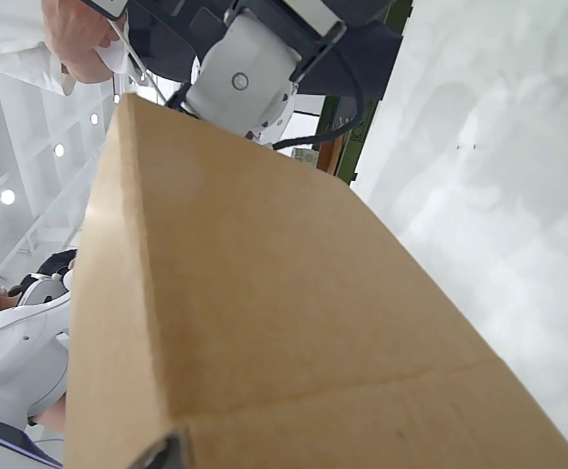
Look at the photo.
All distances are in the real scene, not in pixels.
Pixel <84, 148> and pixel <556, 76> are 605.0 centimeters apart.
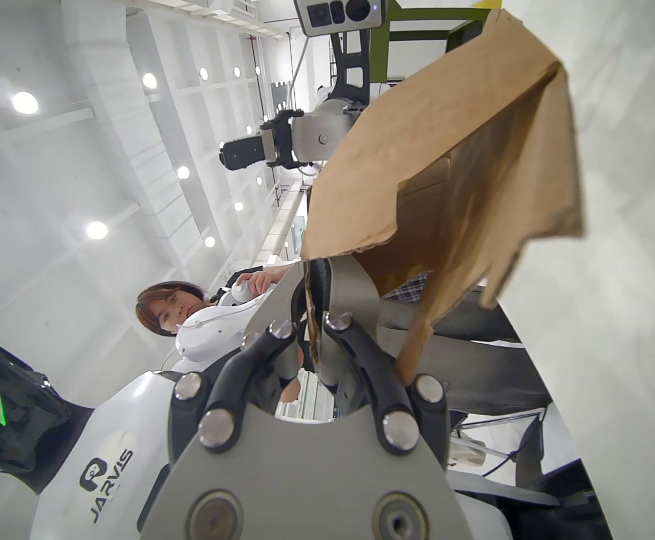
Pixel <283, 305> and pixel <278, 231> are 632.4 centimeters apart.
